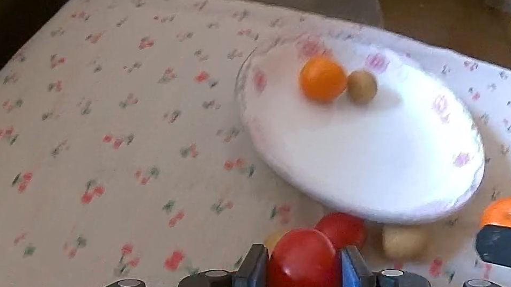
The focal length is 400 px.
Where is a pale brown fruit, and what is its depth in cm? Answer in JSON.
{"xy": [360, 82], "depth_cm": 31.1}
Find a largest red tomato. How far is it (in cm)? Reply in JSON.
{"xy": [303, 271], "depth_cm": 14.1}
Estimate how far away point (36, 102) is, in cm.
23.7
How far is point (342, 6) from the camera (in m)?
0.43
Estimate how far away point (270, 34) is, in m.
0.36
